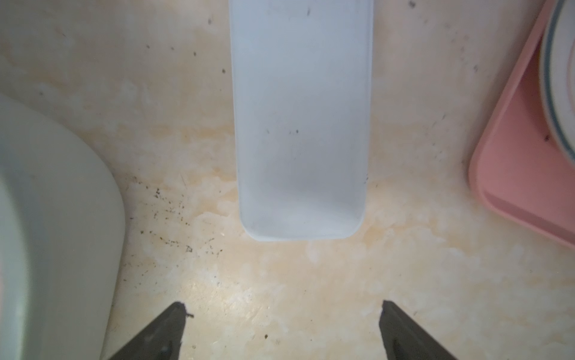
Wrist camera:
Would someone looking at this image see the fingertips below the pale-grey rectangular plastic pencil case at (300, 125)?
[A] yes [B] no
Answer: A
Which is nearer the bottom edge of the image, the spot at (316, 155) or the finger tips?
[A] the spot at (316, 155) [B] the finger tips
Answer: B
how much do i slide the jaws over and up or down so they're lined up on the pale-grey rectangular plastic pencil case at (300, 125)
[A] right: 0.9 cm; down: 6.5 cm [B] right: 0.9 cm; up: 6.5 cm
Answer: B
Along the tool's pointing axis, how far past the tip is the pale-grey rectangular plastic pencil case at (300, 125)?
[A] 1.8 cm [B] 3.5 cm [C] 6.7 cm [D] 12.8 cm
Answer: C
